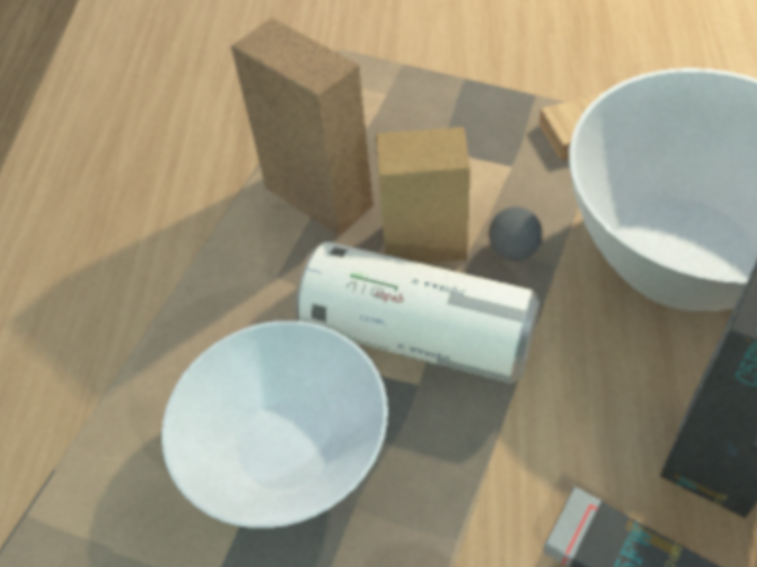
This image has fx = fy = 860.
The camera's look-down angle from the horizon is 55°.
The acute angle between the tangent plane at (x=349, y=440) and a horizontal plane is 46°.
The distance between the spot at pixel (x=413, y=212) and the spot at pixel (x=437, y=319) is 7 cm.
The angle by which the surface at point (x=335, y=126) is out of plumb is 0°.
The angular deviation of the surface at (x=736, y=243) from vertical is 89°.
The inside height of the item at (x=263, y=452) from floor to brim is 3 cm.
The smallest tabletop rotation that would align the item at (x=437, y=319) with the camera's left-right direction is 19°.
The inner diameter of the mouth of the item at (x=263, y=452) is 11 cm.
